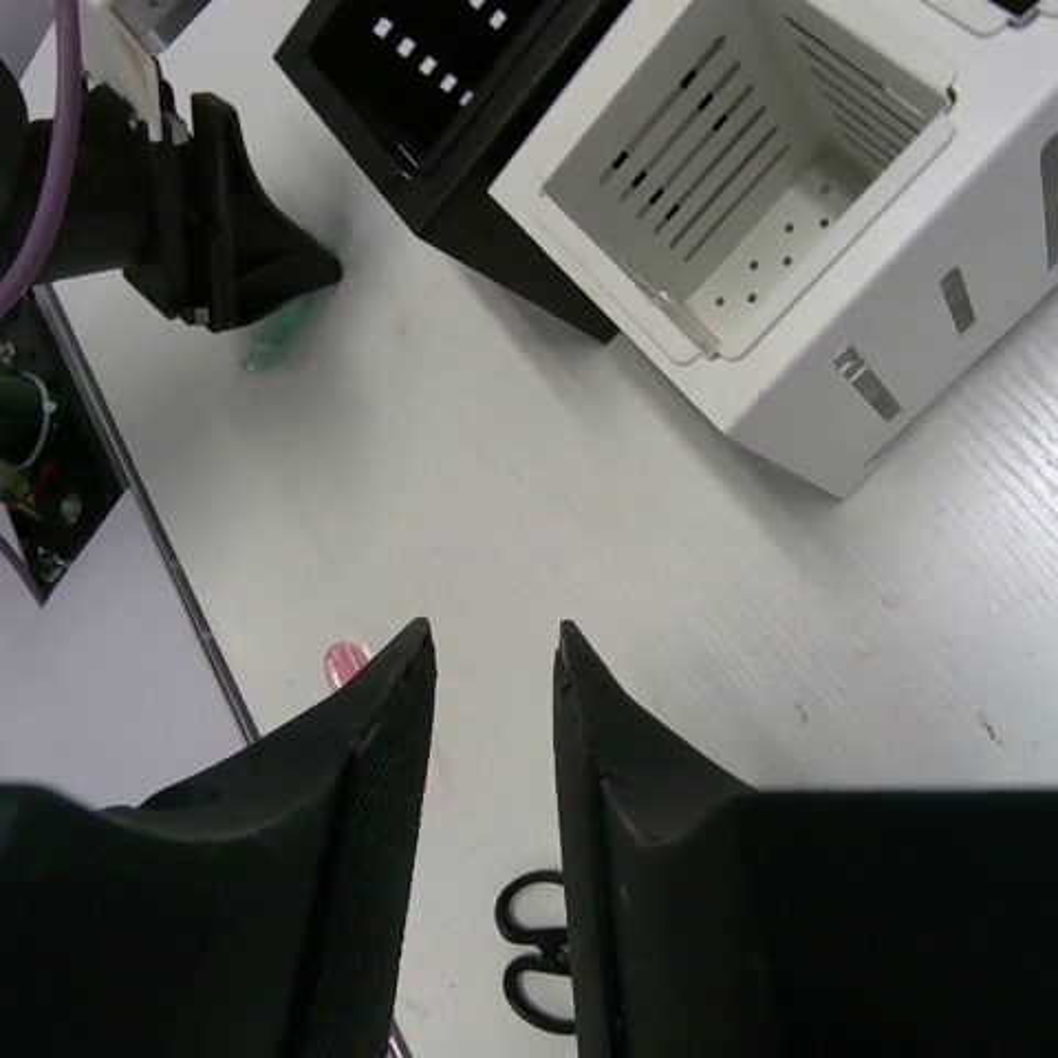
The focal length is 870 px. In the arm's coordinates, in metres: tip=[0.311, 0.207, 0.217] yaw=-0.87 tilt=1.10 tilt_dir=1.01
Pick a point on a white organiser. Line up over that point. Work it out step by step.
White organiser: pixel (970, 287)
Going straight down, the gripper lands at: (795, 647)
Gap right in the picture ≈ 0.070 m
Gap up in the picture ≈ 0.094 m
Picture right, in the arm's axes = (cos(yaw), sin(yaw)) = (cos(-0.87), sin(-0.87)) = (0.645, -0.764)
Picture up, in the arm's axes = (-sin(yaw), cos(yaw)) = (0.764, 0.645)
Move = gap right × picture right + gap up × picture up = 0.070 × (0.645, -0.764) + 0.094 × (0.764, 0.645) = (0.117, 0.007) m
Goal = tip + move = (0.311, 0.207) + (0.117, 0.007) = (0.428, 0.214) m
Length of the move = √(0.117² + 0.007²) = 0.117 m
Lined up to begin with (within 0.02 m)? 0.117 ≥ 0.02, so no
